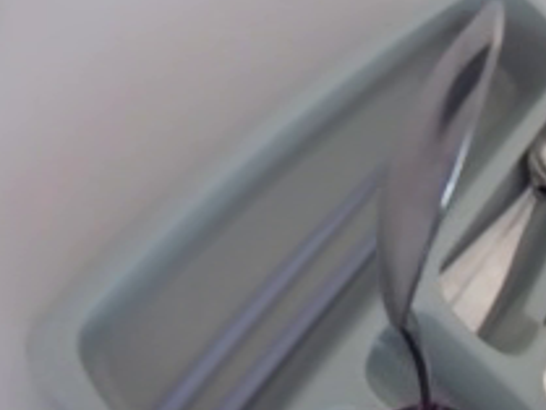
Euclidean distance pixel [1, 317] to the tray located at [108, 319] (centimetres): 4.6
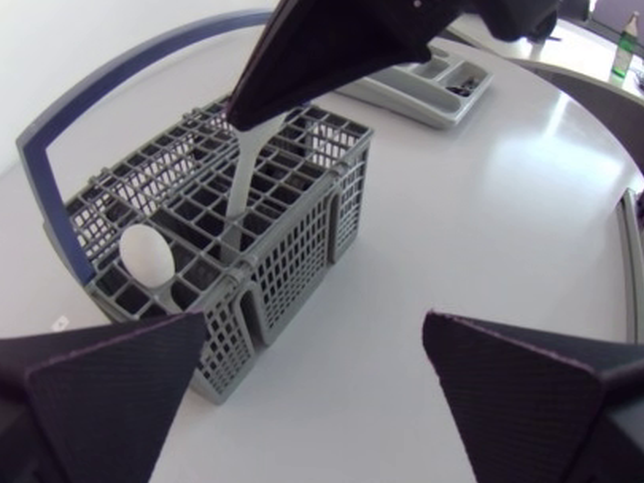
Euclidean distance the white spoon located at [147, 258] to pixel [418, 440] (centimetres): 21.5
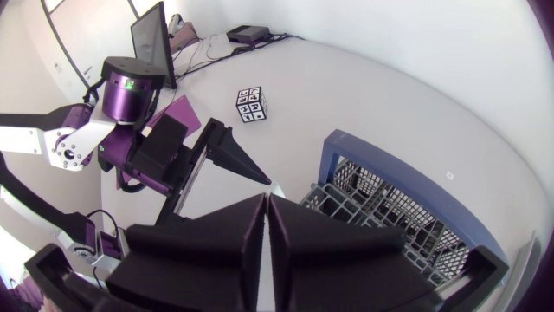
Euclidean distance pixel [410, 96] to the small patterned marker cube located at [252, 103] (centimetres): 42.1
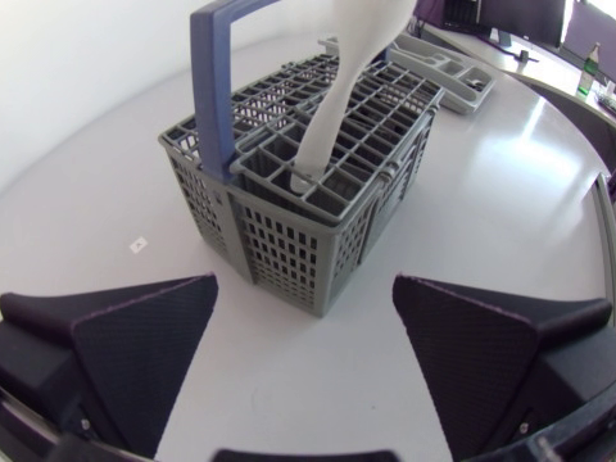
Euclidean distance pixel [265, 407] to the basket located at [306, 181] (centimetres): 15.8
